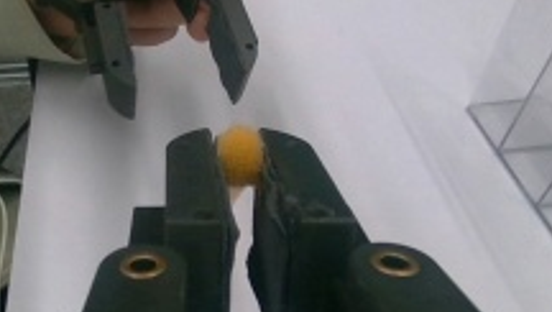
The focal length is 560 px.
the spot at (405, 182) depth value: 0.333 m
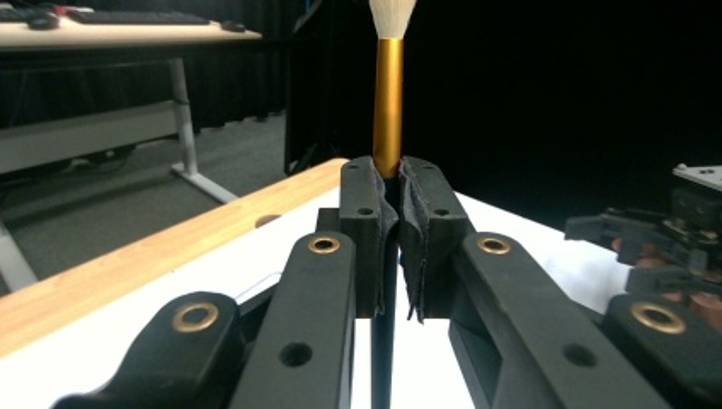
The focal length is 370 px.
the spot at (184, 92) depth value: 1.623 m
